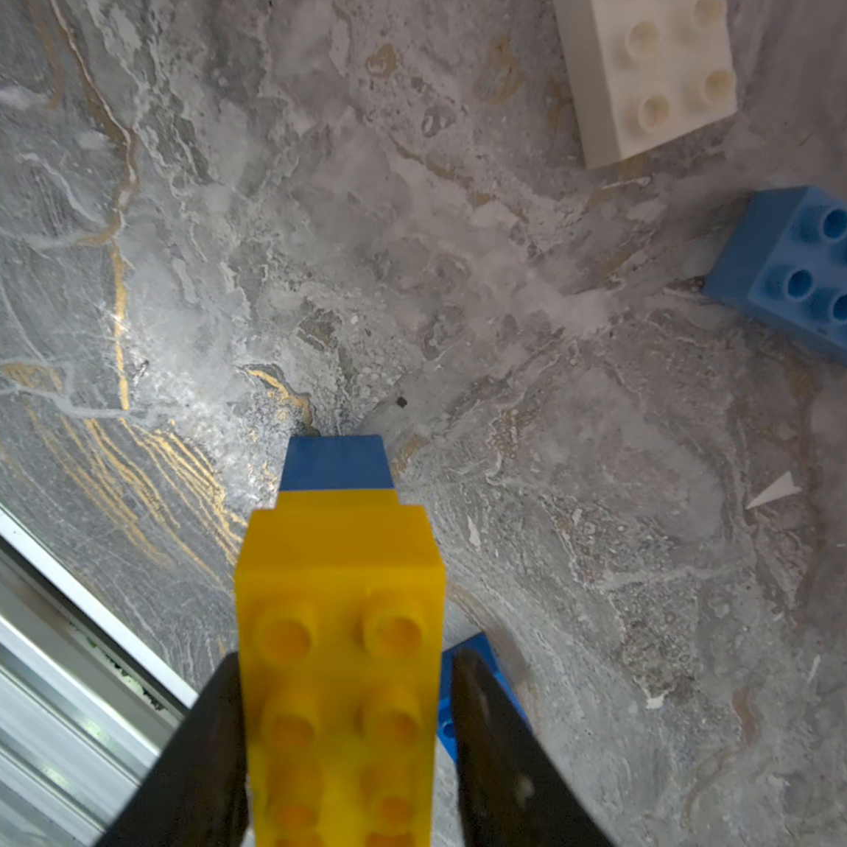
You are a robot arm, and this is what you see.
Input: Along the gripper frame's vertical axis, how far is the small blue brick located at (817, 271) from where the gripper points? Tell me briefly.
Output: Shift 5.4cm up.
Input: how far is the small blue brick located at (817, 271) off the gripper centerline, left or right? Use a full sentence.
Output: With respect to the gripper tips, the lateral displacement of the small blue brick located at (817, 271) is 13.5cm right.
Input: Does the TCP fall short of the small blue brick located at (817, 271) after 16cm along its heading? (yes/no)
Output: no
